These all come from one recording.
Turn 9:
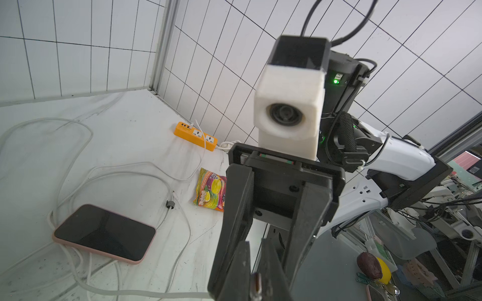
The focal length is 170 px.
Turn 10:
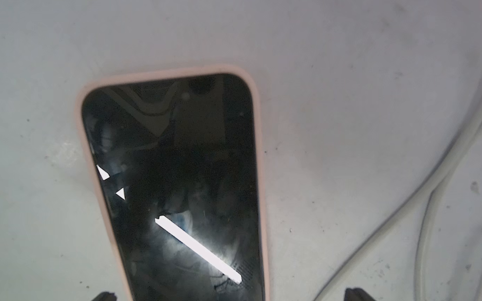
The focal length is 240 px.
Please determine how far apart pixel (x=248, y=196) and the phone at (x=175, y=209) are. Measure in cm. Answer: 3.7cm
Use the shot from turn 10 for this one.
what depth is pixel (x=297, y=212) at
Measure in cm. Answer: 13.5cm
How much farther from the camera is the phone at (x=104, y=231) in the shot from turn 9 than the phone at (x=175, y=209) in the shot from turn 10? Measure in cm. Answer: 21.1cm
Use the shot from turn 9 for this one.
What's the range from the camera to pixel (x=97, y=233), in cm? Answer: 31.7cm
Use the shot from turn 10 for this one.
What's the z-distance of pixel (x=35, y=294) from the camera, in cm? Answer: 11.5cm
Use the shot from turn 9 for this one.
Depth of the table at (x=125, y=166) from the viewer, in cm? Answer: 44.3cm
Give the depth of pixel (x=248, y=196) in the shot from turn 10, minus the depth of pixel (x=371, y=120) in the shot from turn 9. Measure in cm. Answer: -47.4cm
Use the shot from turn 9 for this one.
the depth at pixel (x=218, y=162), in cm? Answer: 65.3cm
